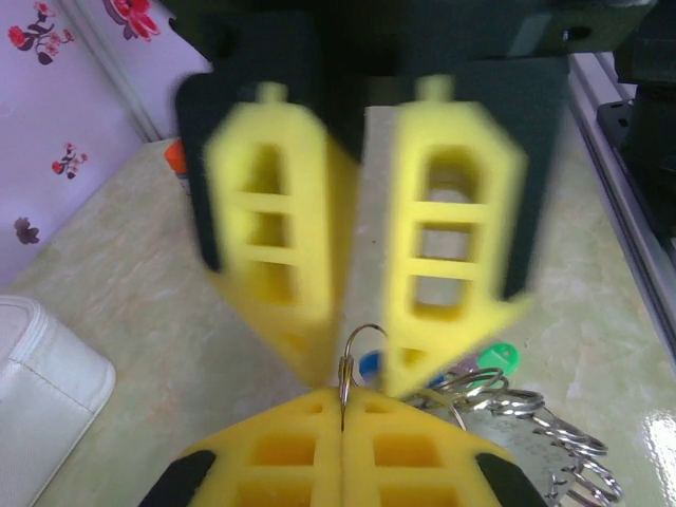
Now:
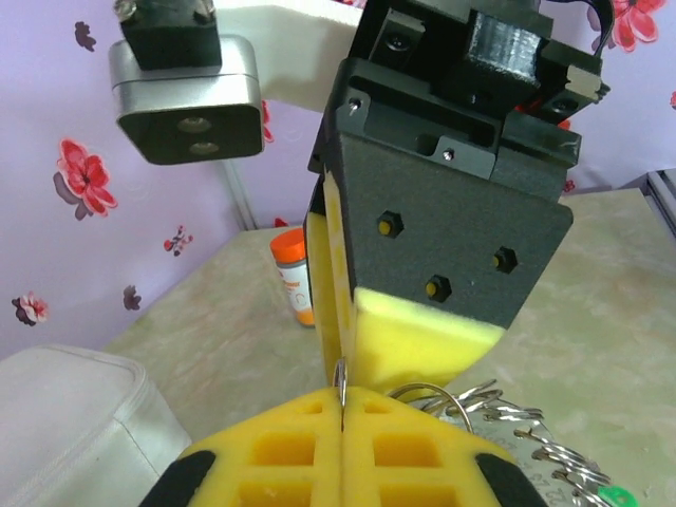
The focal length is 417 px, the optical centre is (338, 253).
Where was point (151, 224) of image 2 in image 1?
[30, 145]
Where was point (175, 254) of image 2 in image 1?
[69, 176]
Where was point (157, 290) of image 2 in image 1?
[56, 220]
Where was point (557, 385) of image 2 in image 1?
hidden
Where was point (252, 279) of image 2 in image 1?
[161, 194]
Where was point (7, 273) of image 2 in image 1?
out of view
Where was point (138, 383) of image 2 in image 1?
[34, 320]
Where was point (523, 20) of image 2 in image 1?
moved
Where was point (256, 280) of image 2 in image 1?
[164, 195]
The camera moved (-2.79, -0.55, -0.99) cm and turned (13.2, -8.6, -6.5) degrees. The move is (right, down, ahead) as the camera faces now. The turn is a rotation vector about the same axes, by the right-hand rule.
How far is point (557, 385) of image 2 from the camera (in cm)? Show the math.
Same point in image 1: hidden, so can't triangulate
Depth ~ 32.6 cm
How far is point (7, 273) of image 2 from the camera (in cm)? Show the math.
Same point in image 1: out of view, so can't triangulate
Depth ~ 52.4 cm
